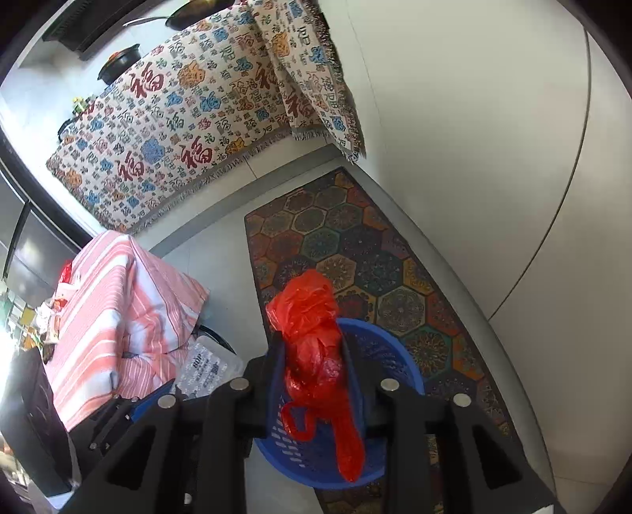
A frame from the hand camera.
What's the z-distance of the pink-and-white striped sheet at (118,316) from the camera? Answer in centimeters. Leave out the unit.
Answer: 24.6
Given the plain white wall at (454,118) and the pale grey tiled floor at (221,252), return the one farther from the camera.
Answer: pale grey tiled floor
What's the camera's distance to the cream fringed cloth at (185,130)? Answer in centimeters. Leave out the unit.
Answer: 65.5
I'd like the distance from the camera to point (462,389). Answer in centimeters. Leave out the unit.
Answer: 41.8
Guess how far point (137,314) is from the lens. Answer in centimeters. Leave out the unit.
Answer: 33.8
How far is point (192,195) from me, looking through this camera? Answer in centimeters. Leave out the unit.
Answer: 86.6
